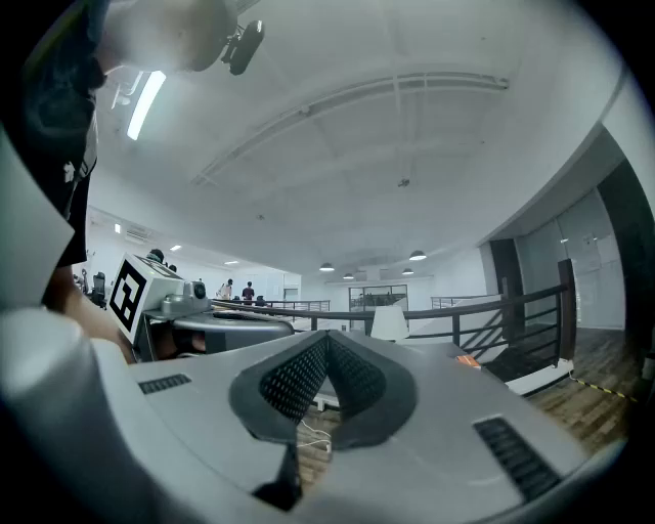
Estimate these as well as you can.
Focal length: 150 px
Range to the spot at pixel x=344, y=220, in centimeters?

approx. 443.8 centimeters

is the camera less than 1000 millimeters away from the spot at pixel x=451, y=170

no

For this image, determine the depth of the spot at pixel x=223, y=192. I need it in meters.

approx. 3.037 meters

